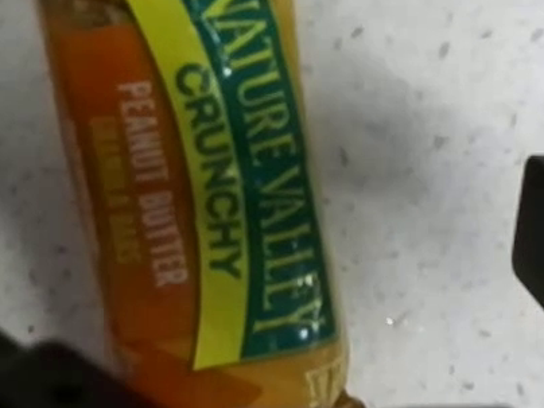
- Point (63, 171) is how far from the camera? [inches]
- 7.0 inches.
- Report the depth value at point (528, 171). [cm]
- 16.9 centimeters.
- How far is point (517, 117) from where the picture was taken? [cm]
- 19.0 centimeters.
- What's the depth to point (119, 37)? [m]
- 0.146 meters.
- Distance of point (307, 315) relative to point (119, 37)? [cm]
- 5.6 centimeters.
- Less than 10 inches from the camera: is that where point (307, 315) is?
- Yes.
